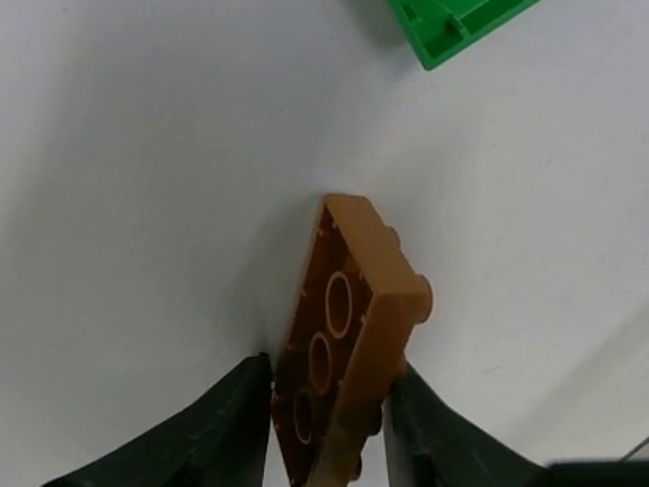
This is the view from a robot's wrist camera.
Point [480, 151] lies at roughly 12.3 cm from the camera.
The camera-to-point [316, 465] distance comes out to 12.8 cm.
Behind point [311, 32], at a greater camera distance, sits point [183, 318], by 3.1 cm.
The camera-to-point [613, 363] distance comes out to 15.9 cm.
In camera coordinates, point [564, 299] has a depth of 14.5 cm.
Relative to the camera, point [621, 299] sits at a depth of 14.7 cm.
